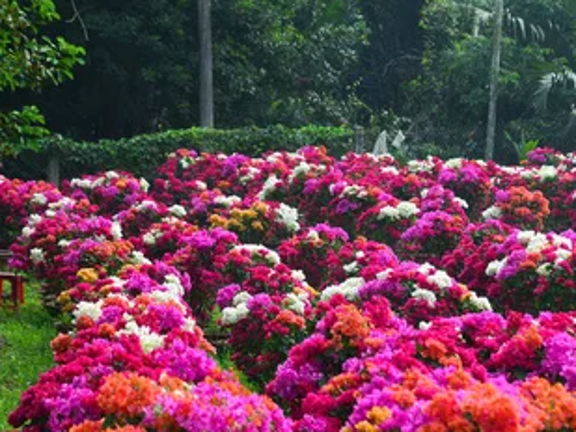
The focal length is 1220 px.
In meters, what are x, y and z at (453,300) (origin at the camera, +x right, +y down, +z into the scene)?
(0.94, 0.48, 6.95)

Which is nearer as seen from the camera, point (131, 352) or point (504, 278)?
point (131, 352)

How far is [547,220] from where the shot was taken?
495 inches

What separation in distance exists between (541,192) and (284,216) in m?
3.24

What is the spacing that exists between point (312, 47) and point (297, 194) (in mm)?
10757

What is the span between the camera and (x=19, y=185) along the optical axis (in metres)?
12.5

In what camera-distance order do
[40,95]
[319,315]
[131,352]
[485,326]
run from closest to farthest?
[131,352]
[485,326]
[319,315]
[40,95]

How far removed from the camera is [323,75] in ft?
76.2

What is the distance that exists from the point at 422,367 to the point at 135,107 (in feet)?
58.0

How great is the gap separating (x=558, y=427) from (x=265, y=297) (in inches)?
126

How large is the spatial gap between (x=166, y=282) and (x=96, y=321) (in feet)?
6.01

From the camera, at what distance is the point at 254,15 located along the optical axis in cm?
2138

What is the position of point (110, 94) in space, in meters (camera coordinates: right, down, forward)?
(-3.13, -2.16, 21.53)

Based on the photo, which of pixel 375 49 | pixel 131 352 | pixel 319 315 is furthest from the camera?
pixel 375 49

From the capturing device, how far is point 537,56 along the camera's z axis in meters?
22.8

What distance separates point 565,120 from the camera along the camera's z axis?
22.5 meters

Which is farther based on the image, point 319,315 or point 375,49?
point 375,49

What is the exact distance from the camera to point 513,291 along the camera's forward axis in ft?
25.2

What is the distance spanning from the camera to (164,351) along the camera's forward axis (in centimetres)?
482

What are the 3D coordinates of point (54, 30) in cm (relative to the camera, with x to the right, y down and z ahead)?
(-403, -321, 2103)

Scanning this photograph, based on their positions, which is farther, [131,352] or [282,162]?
[282,162]

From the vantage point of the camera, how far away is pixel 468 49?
929 inches

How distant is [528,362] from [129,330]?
1.66 m
